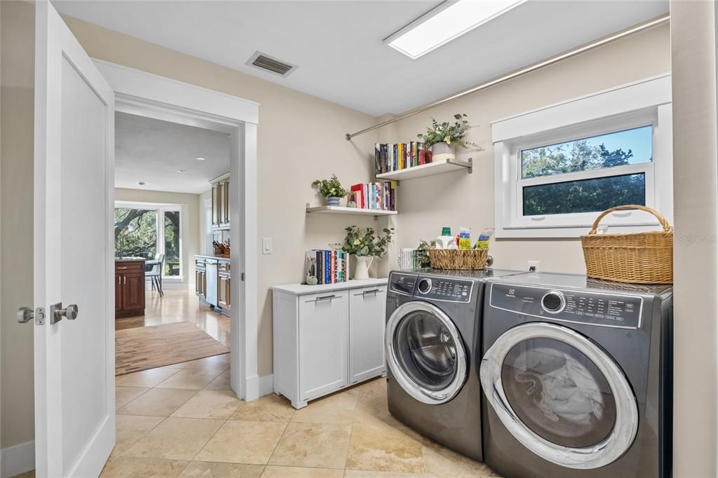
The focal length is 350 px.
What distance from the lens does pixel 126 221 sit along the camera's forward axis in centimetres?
806

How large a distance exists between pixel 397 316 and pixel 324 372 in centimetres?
80

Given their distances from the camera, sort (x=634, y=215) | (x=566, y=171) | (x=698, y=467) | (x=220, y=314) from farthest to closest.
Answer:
(x=220, y=314), (x=566, y=171), (x=634, y=215), (x=698, y=467)

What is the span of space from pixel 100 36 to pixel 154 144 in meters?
2.65

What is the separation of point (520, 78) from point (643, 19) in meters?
0.71

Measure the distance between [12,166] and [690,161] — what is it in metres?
2.71

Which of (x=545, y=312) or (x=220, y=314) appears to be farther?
(x=220, y=314)

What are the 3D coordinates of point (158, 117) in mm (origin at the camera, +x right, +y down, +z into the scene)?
(-1302, -792, 2275)

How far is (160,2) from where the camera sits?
178 centimetres

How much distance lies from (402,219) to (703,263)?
8.10 feet

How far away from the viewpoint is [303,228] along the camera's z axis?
286 cm

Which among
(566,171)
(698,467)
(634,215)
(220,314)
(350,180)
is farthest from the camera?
(220,314)

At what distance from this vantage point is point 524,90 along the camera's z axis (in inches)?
97.0

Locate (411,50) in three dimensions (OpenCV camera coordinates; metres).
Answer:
(0.34, -1.21, 2.23)

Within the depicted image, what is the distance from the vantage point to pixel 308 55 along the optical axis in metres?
2.28

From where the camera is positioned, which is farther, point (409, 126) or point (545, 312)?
point (409, 126)

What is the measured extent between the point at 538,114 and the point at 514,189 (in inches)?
21.1

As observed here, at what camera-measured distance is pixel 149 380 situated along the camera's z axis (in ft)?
9.43

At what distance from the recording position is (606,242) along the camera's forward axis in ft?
5.29

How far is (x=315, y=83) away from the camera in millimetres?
2697

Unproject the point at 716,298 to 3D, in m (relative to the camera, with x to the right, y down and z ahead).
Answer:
(0.95, 0.16, 0.93)

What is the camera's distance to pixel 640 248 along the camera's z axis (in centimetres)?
148

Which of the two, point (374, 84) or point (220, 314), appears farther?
point (220, 314)
